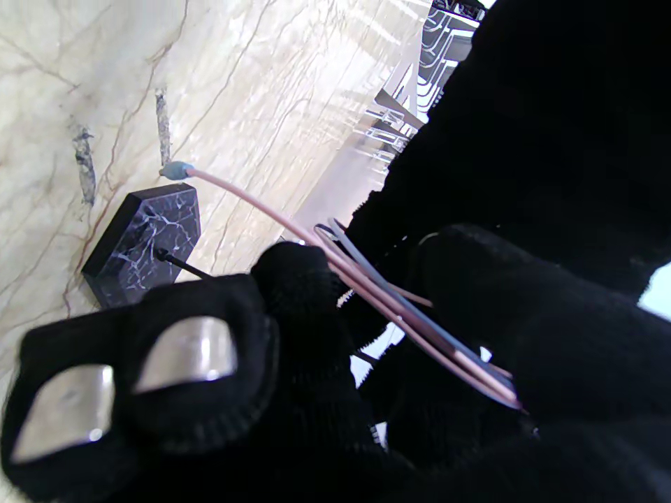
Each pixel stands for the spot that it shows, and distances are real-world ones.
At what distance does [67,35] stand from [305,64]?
252 mm

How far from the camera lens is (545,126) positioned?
125 mm

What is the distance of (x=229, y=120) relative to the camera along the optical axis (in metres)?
0.280

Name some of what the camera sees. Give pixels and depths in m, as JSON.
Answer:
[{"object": "plug", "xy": [175, 170], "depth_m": 0.232}]

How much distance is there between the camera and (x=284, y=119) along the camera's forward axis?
0.376 metres

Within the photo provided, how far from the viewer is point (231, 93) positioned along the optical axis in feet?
0.870

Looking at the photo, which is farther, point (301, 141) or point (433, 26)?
point (433, 26)

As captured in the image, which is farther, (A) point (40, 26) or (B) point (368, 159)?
(B) point (368, 159)

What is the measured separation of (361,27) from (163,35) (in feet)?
1.118

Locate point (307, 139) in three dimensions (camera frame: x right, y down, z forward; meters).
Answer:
(-0.035, -0.138, 0.469)

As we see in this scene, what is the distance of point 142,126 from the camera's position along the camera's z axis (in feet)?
0.651

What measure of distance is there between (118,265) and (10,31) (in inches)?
4.98

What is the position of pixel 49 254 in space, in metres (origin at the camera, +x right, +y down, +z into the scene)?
(-0.140, 0.002, 0.178)

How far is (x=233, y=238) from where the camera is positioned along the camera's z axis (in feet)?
1.312

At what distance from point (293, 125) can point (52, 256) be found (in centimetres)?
28.3

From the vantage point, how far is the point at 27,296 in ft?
0.581

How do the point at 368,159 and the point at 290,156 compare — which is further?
the point at 368,159

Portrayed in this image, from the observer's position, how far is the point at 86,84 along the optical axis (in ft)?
0.513
